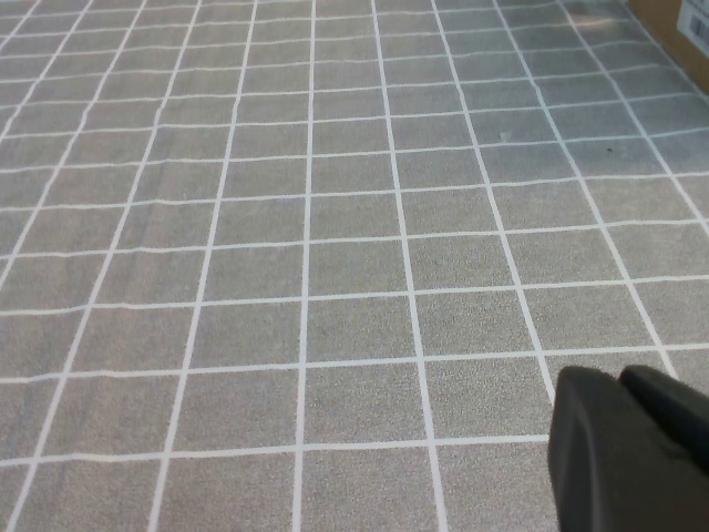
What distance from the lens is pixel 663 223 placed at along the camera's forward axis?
332 millimetres

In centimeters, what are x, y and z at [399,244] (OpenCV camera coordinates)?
(2.4, -1.8, 33.2)

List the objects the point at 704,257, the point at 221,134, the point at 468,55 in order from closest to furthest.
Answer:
the point at 704,257, the point at 221,134, the point at 468,55

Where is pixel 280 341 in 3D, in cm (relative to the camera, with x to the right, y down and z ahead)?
(-3.0, 2.6, 29.0)

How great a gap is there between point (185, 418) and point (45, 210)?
0.569ft

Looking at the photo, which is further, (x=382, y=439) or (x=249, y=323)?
(x=249, y=323)

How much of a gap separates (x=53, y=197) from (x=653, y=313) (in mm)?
314

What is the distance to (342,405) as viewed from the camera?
0.264 meters

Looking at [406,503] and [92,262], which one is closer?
[406,503]

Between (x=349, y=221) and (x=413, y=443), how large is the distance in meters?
0.136

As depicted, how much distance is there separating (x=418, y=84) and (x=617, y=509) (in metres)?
0.412

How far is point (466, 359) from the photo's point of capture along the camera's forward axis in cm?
27.7

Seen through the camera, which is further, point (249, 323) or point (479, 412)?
point (249, 323)

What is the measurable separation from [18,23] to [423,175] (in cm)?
40.2

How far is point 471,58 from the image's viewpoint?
0.473m

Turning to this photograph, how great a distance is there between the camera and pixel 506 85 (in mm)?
441

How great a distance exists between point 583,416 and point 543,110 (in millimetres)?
359

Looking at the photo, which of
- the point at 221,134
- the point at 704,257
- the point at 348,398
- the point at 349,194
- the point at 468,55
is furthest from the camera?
the point at 468,55

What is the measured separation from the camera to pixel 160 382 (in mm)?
278

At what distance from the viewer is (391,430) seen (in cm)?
25.5

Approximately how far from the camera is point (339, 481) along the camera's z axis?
24.1 centimetres

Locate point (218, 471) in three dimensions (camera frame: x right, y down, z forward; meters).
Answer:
(-0.048, 0.070, 0.247)

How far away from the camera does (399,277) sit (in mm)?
315
